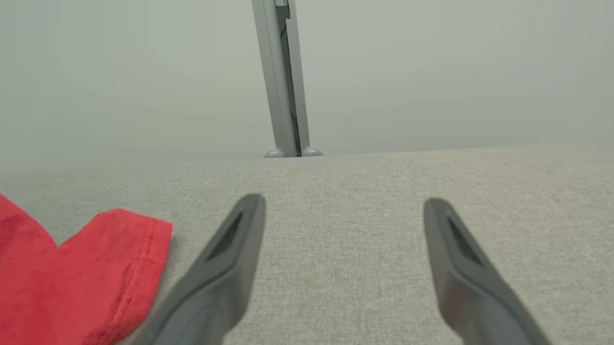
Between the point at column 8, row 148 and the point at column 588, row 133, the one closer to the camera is the point at column 588, row 133.
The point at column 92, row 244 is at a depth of 258 mm.
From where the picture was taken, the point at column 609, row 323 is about 200 mm away.
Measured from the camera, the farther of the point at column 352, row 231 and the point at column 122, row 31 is the point at column 122, row 31.
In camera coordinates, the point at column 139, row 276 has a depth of 254 mm.
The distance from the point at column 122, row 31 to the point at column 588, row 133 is 801 mm.
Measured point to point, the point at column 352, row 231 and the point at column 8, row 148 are 801 mm apart.
